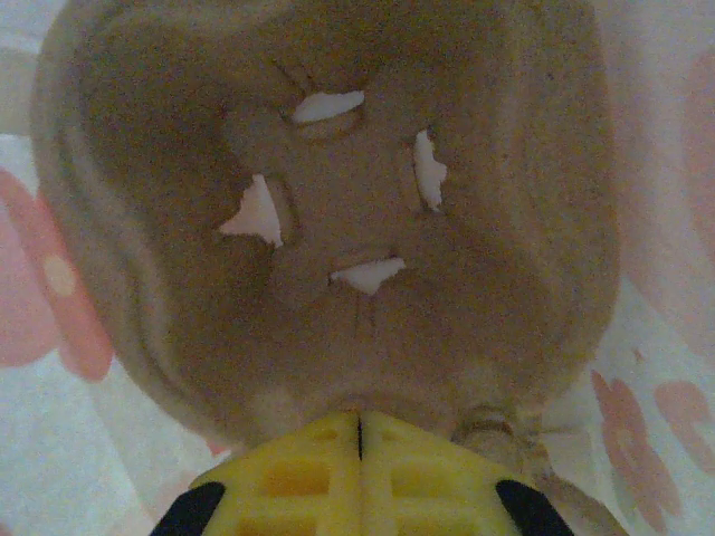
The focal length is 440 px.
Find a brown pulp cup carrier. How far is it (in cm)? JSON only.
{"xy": [335, 201], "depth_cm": 12.7}
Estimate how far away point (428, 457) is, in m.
0.071
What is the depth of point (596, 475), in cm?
14.1
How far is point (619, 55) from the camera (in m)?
0.104
